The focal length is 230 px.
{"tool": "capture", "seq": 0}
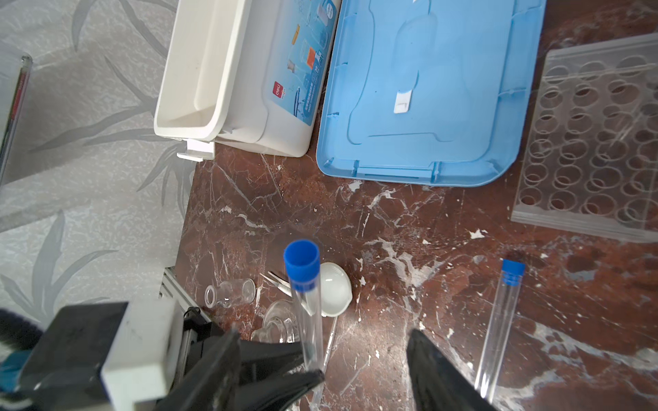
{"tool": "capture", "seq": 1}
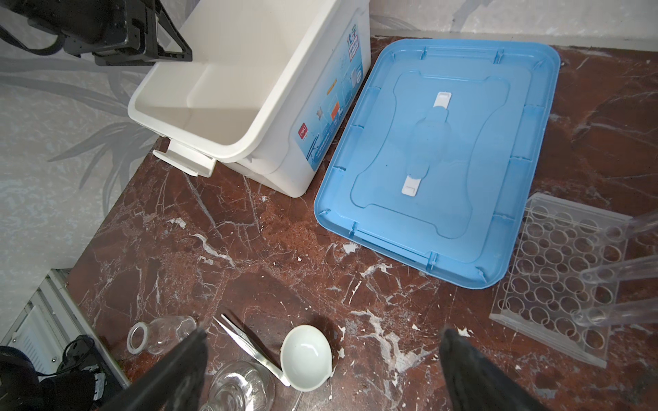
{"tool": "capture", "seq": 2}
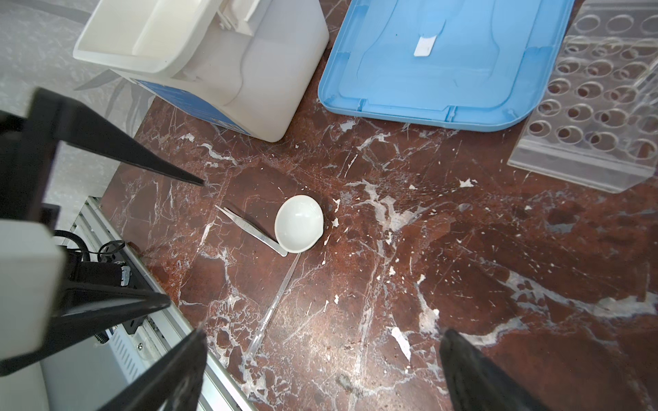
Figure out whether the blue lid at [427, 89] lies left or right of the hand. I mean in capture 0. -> Confirmed: right.
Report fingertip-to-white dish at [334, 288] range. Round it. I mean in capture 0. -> Something like 23 cm.
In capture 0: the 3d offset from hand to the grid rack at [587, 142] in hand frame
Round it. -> Move the gripper 22 cm to the right, 5 cm up and 13 cm forward.
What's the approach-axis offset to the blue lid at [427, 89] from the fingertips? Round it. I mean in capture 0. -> Roughly 25 cm ahead of the tips.
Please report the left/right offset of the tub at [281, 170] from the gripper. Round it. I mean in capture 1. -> Estimate: 5 cm to the left.
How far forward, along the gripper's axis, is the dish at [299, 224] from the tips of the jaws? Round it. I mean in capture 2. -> 19 cm ahead.
